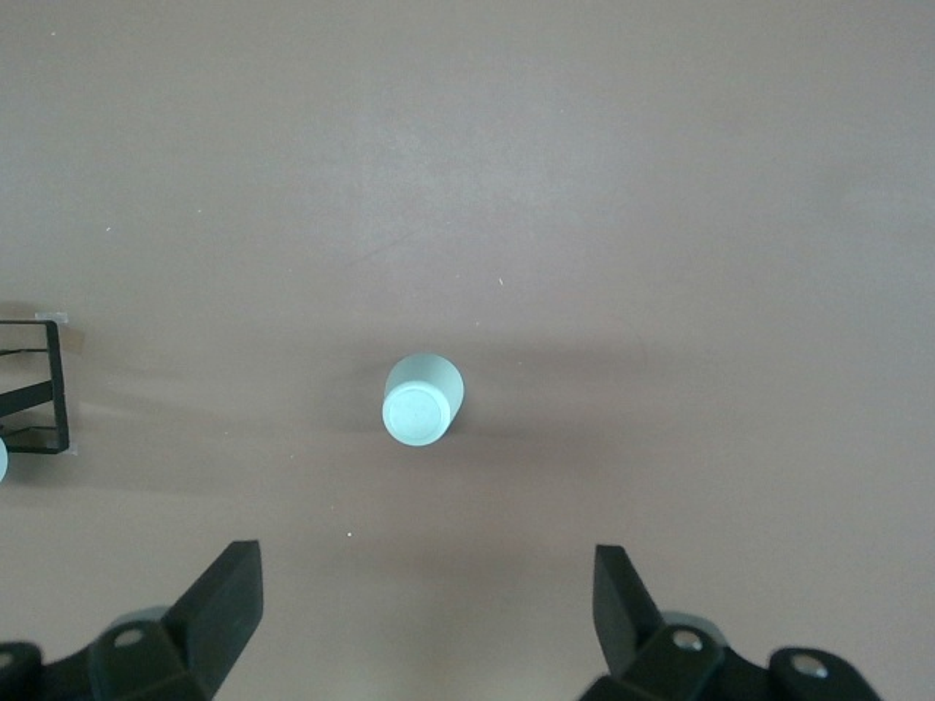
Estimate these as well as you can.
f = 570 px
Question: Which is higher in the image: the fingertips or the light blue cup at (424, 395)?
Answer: the light blue cup at (424, 395)

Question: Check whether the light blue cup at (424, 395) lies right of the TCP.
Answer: no

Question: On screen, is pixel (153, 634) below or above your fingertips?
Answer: below

